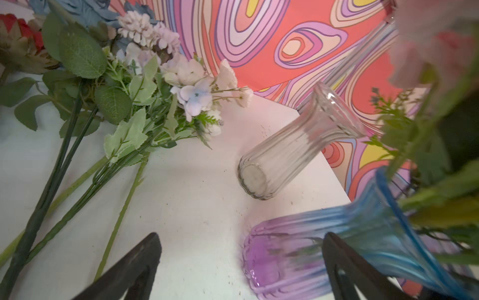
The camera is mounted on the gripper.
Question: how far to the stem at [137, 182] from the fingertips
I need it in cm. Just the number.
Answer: 20.4

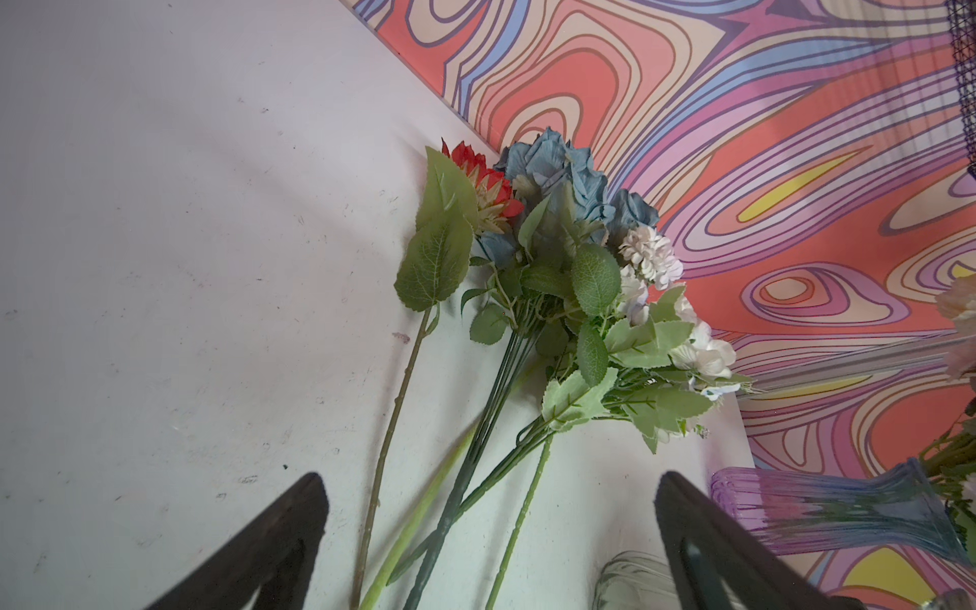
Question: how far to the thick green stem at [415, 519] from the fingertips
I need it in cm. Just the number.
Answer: 15.0

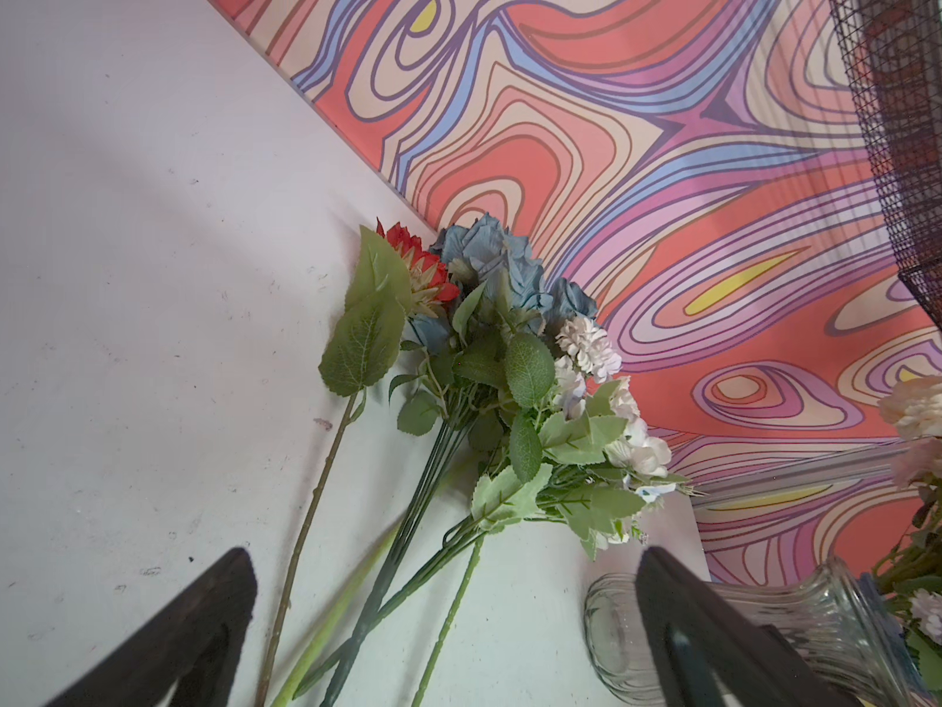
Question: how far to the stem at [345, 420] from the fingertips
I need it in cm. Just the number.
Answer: 19.0

